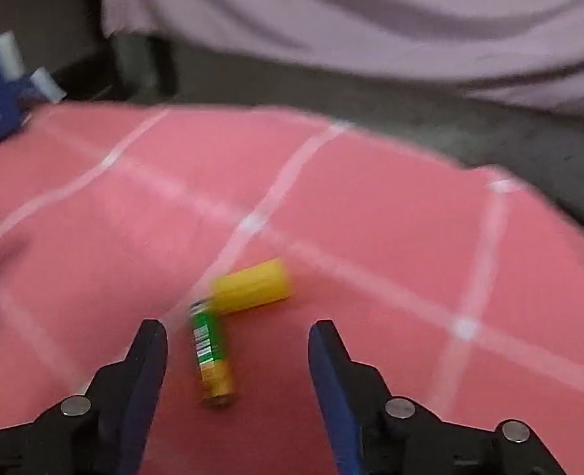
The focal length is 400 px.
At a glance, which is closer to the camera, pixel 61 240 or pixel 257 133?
pixel 61 240

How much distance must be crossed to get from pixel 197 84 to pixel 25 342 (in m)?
1.250

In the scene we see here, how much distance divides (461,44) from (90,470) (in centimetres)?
89.6

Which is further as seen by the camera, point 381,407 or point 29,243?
point 29,243

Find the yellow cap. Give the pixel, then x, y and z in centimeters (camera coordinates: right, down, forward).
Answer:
(253,285), at (-1.4, 1.8, 15.2)

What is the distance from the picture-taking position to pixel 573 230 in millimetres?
185

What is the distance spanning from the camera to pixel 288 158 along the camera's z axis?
0.215m

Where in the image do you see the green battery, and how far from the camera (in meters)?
(212, 356), 0.135 meters

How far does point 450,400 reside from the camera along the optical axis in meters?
0.127

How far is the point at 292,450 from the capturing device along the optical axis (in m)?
0.114

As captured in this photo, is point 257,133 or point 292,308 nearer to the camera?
point 292,308

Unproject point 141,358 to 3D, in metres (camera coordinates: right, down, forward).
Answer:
(-0.036, 0.030, 0.090)

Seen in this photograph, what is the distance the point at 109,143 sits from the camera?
9.11 inches

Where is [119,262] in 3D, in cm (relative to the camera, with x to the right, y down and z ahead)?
(-7.6, 1.1, 16.7)

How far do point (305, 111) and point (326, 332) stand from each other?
110.3cm

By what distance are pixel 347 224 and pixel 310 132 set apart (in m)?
0.073

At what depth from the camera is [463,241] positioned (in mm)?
178

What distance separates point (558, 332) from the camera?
144 mm

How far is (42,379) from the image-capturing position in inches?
4.74
